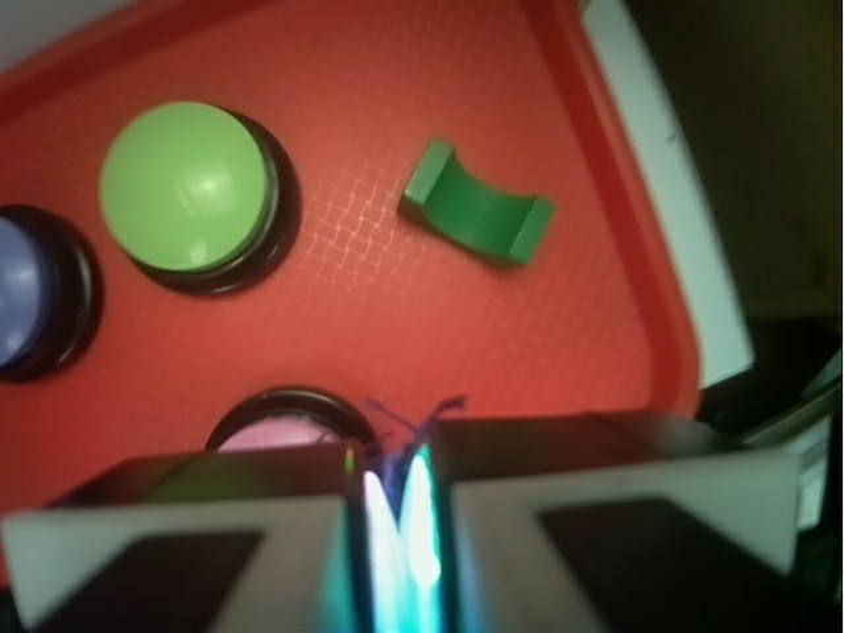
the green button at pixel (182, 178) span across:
6.8 centimetres
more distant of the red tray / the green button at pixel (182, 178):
The red tray
